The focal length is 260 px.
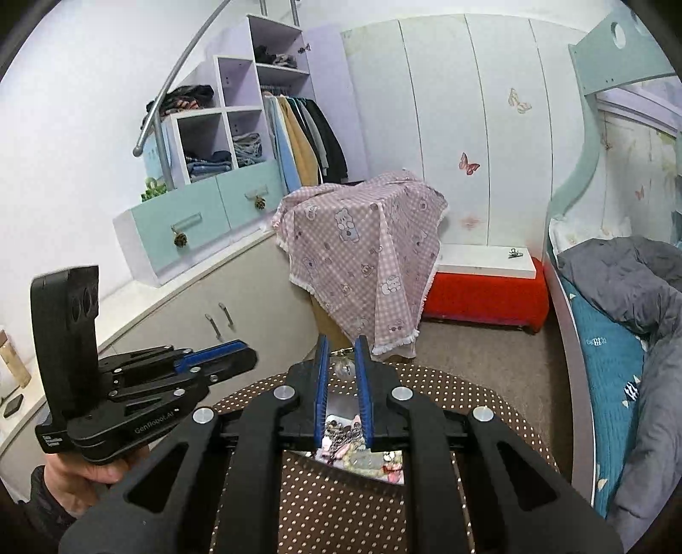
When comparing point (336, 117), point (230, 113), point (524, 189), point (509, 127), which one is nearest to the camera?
point (230, 113)

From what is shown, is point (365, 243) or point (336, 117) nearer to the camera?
point (365, 243)

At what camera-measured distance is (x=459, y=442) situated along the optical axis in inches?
2.42

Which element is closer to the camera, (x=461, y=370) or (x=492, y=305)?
(x=461, y=370)

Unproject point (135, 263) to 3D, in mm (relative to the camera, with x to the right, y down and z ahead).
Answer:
(-811, -60, 816)

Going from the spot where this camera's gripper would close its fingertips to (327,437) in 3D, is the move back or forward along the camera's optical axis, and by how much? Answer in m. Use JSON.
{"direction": "forward", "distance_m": 0.171}

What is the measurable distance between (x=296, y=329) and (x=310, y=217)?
0.543m

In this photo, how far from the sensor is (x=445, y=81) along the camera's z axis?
1060mm

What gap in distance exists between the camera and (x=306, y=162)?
1210 mm

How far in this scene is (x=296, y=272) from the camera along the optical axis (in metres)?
1.166

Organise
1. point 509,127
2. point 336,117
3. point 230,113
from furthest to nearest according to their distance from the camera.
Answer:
point 336,117 > point 509,127 > point 230,113

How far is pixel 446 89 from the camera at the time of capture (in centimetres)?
108.4

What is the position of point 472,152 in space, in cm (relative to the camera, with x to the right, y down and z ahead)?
(74.0, -69.6, 120.8)

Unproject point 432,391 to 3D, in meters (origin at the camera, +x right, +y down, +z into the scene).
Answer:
(0.132, 0.163, 0.337)

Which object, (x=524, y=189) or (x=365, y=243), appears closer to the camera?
(x=365, y=243)

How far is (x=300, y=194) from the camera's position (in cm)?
113.9

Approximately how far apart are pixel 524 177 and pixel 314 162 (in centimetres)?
115.6

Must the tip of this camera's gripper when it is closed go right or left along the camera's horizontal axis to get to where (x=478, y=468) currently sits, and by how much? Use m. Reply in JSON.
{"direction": "right", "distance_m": 0.035}

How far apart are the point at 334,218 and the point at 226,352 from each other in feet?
2.855

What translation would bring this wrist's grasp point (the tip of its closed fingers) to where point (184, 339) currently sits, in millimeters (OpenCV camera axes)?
(-508, 164, 611)

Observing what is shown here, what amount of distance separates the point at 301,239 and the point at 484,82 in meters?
1.297

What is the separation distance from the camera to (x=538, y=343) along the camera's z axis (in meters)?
1.112

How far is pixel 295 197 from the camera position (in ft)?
3.689

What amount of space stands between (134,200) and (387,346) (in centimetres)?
129.4

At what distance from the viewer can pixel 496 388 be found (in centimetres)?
98.0

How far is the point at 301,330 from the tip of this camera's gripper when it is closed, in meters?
1.201

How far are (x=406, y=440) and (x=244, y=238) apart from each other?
1066 millimetres
